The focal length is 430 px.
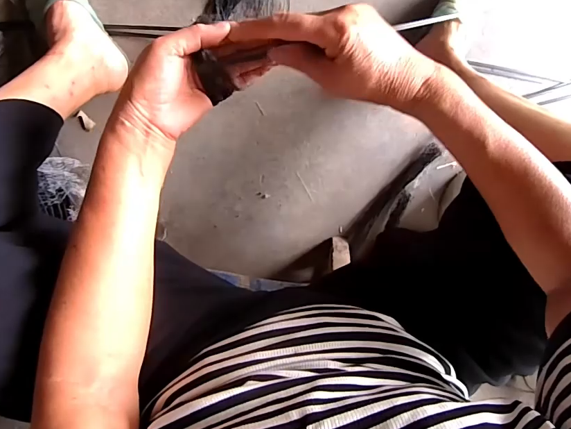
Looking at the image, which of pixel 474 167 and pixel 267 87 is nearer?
pixel 474 167

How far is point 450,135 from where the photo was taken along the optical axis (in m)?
0.297

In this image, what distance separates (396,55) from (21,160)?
0.343m

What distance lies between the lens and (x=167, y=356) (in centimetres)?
34.0

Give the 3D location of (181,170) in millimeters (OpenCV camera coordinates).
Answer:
(-154, -66, 618)

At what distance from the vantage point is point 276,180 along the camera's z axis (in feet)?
2.115

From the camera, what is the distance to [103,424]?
0.787ft

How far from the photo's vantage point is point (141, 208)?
31.3 cm

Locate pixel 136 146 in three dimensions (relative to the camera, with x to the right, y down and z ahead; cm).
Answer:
(-11.3, -5.2, 31.0)

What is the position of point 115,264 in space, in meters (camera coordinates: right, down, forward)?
(-0.122, 0.037, 0.291)

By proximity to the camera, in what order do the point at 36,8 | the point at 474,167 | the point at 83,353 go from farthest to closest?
1. the point at 36,8
2. the point at 474,167
3. the point at 83,353

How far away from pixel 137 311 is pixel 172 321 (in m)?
0.074

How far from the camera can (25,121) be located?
356 mm

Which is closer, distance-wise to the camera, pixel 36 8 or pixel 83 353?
pixel 83 353

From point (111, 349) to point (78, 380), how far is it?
3.4 cm

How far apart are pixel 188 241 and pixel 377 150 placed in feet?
1.091

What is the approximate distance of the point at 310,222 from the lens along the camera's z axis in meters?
0.683

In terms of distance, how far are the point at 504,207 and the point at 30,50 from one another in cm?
58.0

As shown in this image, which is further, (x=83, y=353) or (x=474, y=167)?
(x=474, y=167)

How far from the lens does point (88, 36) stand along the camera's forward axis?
0.437 meters

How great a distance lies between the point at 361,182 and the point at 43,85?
0.482m

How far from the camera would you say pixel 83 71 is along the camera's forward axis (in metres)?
0.426

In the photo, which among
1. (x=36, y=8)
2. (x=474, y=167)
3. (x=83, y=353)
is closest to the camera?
(x=83, y=353)
